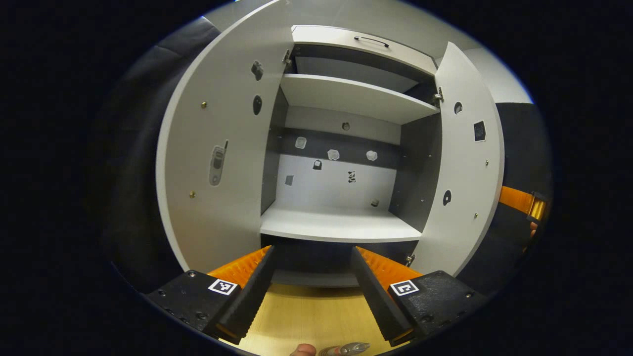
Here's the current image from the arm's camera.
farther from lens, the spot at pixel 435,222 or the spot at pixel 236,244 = the spot at pixel 435,222
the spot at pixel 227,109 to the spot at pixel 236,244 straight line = 0.232 metres
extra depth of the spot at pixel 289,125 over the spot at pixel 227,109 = 0.431 metres
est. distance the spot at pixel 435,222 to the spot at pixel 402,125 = 0.461 metres
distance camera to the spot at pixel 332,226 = 0.407 metres
